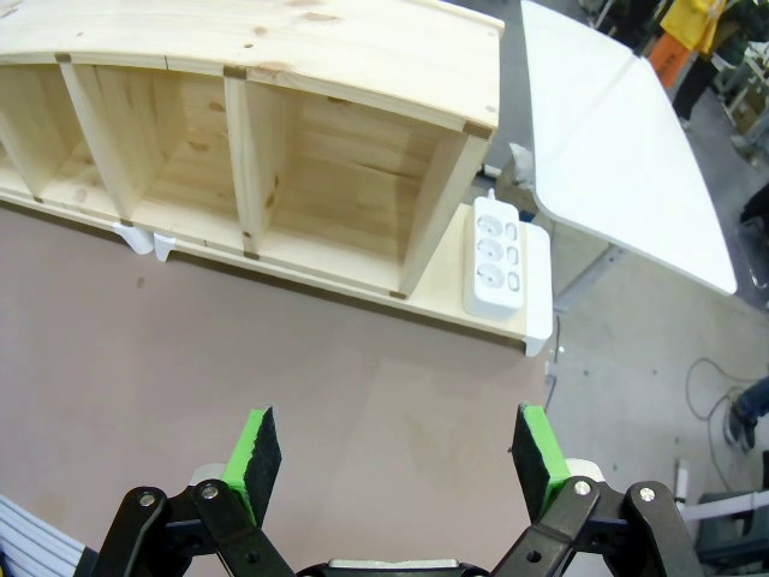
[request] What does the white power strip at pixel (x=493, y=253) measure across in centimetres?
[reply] Roughly 8 cm.
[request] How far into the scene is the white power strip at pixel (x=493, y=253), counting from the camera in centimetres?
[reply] Roughly 56 cm.
